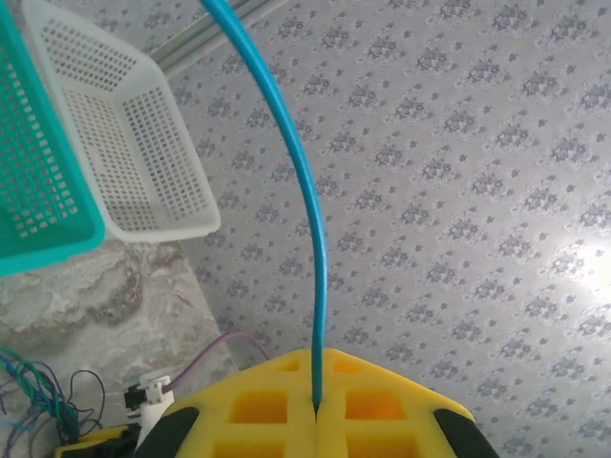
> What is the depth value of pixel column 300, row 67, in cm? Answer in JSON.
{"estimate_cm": 69.1}
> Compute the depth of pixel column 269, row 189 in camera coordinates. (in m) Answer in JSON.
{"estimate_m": 0.739}
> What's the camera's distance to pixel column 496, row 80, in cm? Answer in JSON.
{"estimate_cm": 61.2}
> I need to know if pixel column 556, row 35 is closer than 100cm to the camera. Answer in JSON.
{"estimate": true}
